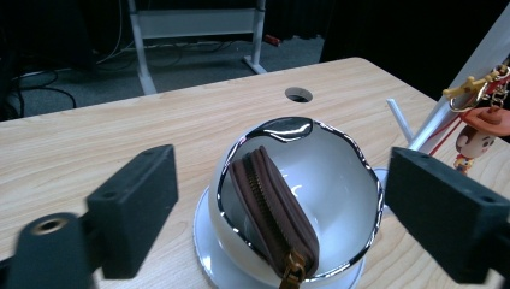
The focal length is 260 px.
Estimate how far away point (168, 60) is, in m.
1.865
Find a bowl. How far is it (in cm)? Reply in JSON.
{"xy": [326, 171], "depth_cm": 24.5}
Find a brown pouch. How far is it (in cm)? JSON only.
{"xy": [284, 230], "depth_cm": 13.8}
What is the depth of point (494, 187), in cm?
34.9
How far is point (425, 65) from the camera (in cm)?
104.9
